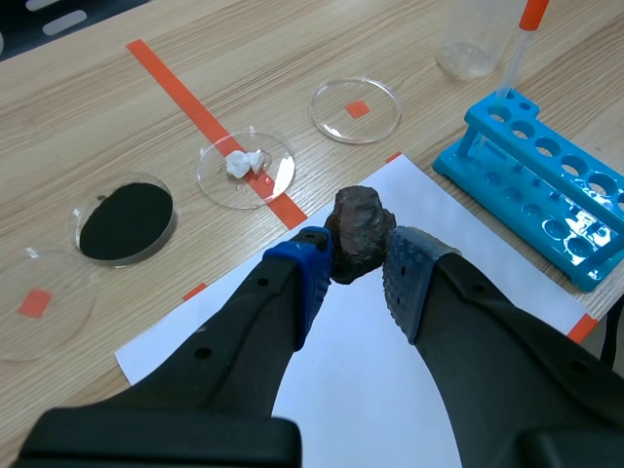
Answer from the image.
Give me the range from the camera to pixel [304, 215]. 13.1 inches.
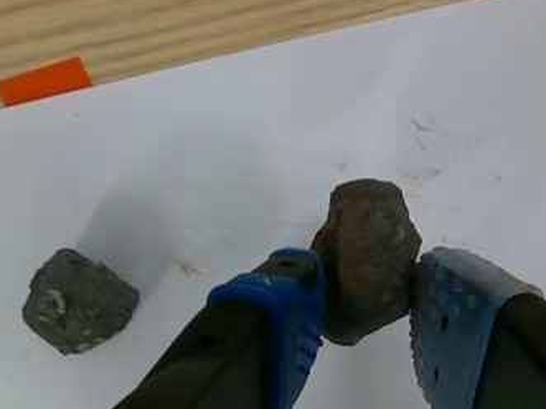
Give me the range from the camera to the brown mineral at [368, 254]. 5.3 inches.
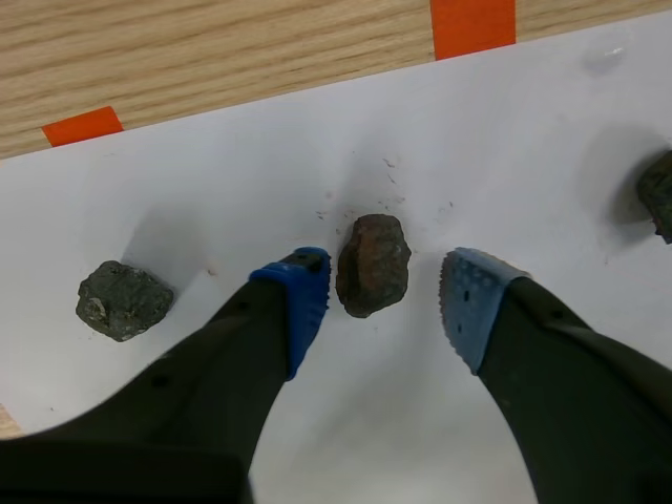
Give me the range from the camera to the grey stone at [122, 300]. 4.3 inches.
